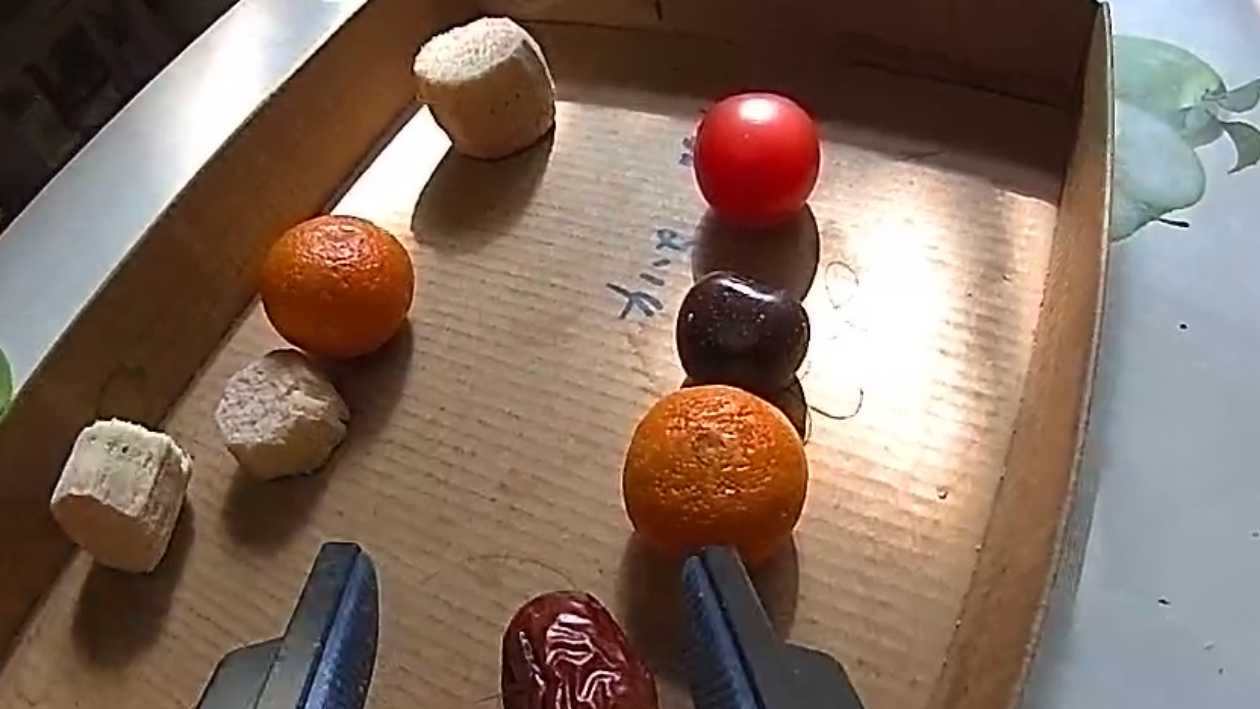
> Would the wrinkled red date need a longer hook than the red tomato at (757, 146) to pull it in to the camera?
No.
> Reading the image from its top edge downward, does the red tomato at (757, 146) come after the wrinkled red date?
No.
